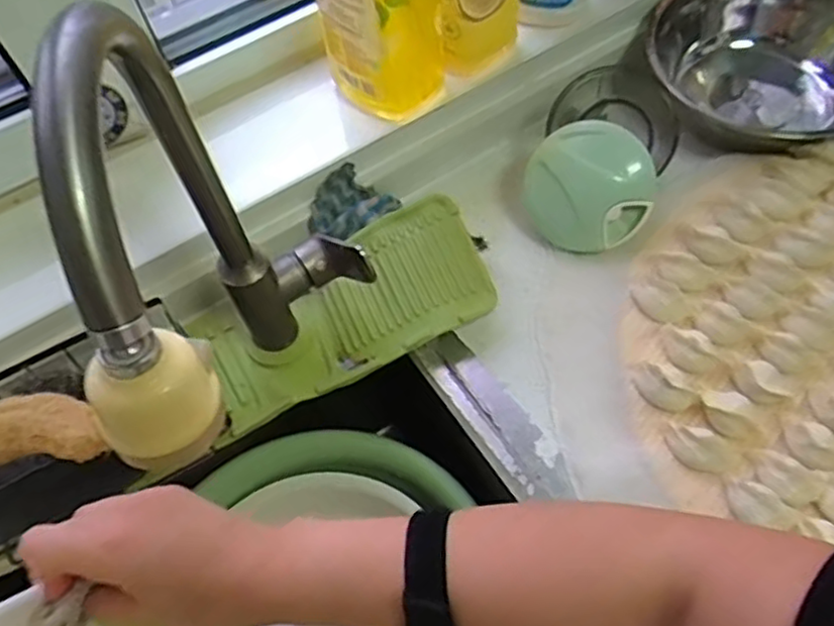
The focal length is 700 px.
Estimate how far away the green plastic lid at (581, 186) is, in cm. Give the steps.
Endpoints: (522, 186), (657, 186)
Actual size ~ 12.7 cm
Size in the image = 657 - 522 = 135 px
Distance from the camera = focal length * actual size / size in the image = 700 * 12.7 / 135 = 65.9 cm
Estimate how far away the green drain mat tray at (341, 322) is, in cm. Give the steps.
Endpoints: (220, 379), (475, 246)
Actual size ~ 26.5 cm
Size in the image = sqrt((475 - 220)**2 + (379 - 246)**2) = 288 px
Distance from the camera = focal length * actual size / size in the image = 700 * 26.5 / 288 = 64.4 cm
